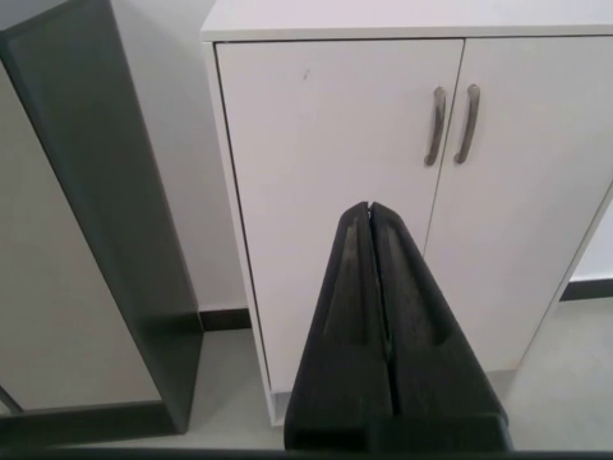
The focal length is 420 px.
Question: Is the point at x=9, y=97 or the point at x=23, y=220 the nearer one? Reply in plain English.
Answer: Between the point at x=23, y=220 and the point at x=9, y=97, the nearer to the camera turns out to be the point at x=9, y=97.

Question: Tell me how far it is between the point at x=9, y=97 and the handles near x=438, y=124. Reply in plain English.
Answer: From the point at x=9, y=97 to the handles near x=438, y=124 it is 42.1cm.

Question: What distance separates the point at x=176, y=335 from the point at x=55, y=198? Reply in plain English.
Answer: The direct distance between the point at x=176, y=335 and the point at x=55, y=198 works out to 41.2cm.

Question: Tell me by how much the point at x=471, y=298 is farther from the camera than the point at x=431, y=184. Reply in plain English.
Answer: Taking the point at x=431, y=184 as the reference, the point at x=471, y=298 is farther away by 14.5cm.

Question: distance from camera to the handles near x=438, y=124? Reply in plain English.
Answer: From where the picture was taken, the handles near x=438, y=124 is about 44.4cm away.

